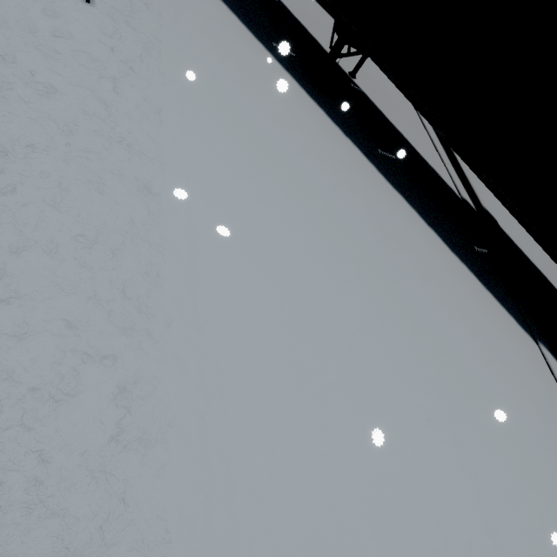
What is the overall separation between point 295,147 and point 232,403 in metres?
4.59

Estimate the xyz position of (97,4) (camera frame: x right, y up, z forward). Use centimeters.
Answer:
(-273, 412, 420)

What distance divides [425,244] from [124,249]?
5875 mm

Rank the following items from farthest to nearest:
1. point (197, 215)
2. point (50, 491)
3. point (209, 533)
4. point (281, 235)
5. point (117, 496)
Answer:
1. point (281, 235)
2. point (197, 215)
3. point (209, 533)
4. point (117, 496)
5. point (50, 491)

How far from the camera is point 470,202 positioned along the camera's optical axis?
8367 millimetres

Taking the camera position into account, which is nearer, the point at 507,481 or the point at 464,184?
the point at 507,481

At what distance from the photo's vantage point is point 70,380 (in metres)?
2.23

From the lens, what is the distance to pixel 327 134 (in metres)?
6.11

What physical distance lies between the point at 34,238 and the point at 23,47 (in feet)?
8.54

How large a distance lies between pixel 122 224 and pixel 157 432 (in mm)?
2102

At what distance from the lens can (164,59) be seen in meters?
4.59

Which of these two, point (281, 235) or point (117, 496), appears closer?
point (117, 496)

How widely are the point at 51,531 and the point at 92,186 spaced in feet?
9.67

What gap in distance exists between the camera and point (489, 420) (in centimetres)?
471

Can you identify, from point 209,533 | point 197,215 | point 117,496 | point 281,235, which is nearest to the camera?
point 117,496

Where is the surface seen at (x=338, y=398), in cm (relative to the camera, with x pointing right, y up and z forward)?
(76, -150, 349)

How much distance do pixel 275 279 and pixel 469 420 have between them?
12.8 feet

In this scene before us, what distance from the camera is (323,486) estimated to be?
2963mm

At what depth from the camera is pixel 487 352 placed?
5.56 meters

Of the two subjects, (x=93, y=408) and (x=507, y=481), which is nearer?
(x=93, y=408)

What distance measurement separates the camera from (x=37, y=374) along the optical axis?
2160mm

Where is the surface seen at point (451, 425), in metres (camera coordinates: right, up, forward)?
(2.62, -2.22, 4.22)

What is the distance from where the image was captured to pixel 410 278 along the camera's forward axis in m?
5.33
